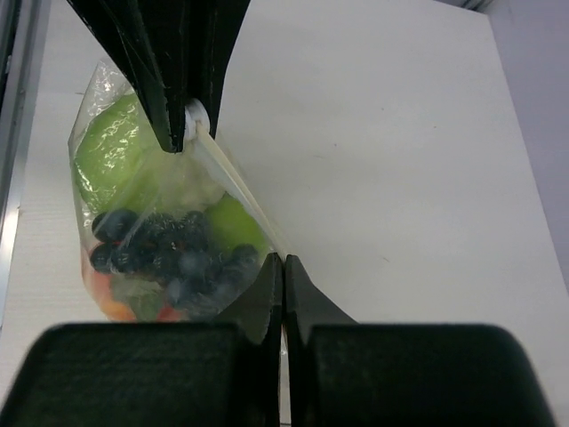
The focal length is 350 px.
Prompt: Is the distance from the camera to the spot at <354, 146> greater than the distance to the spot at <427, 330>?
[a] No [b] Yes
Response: b

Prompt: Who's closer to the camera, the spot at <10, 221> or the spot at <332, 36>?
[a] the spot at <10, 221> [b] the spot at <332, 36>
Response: a

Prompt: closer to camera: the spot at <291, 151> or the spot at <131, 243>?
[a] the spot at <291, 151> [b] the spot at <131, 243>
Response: b

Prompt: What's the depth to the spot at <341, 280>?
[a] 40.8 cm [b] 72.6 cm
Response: a

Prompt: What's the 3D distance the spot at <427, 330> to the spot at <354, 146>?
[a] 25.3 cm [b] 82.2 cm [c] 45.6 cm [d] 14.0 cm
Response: c

